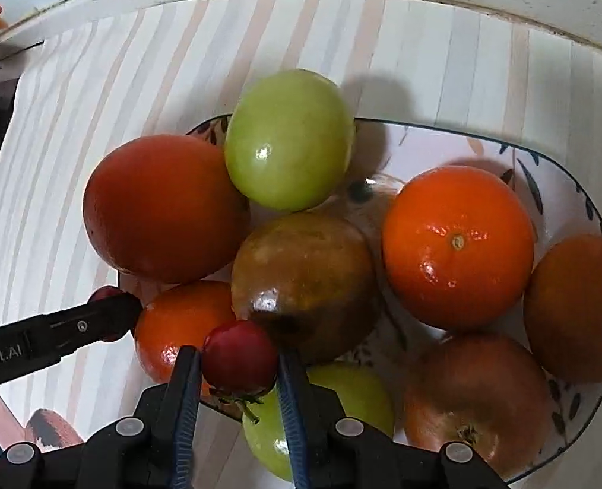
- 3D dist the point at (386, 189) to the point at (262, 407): 0.116 meters
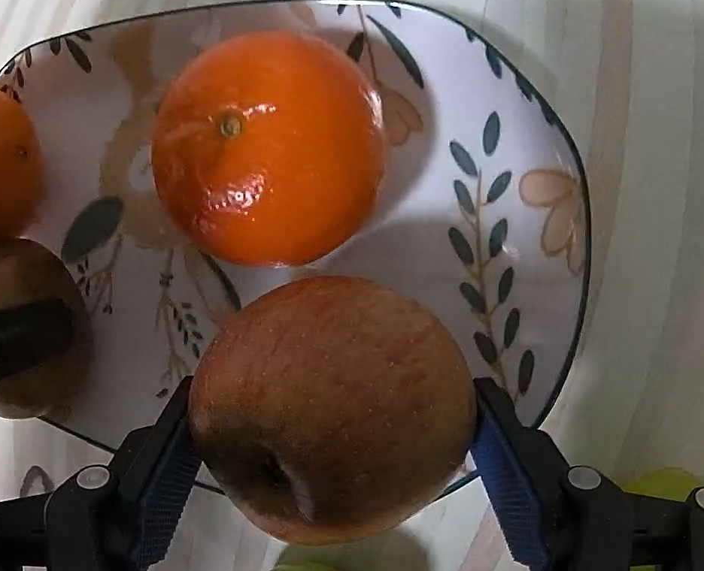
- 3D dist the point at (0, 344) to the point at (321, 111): 0.100 meters
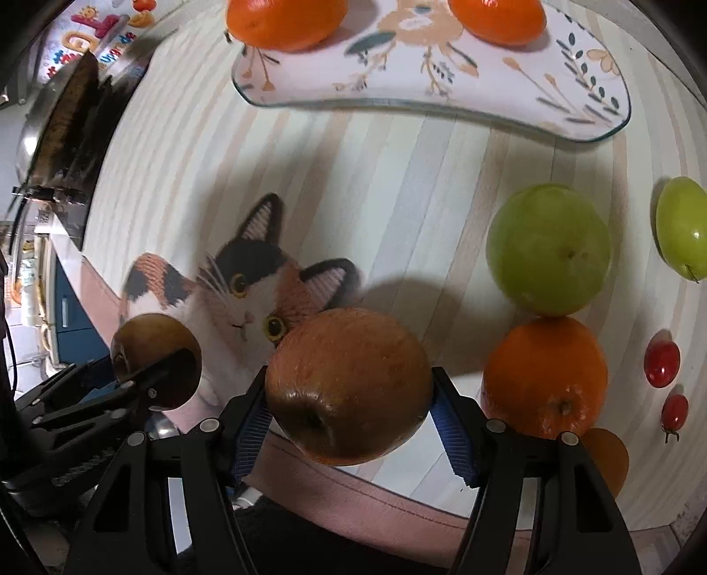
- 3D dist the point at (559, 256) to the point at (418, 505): 0.168 meters
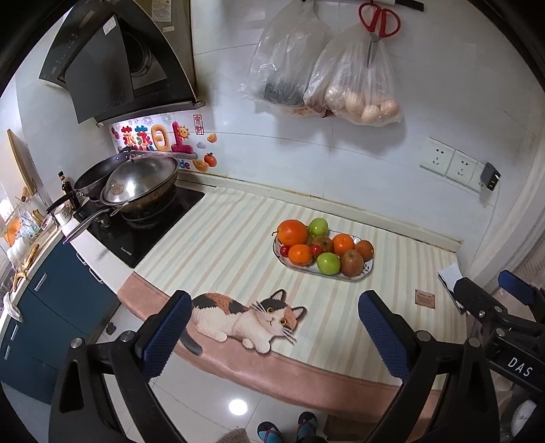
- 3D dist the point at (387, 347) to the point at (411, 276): 0.553 meters
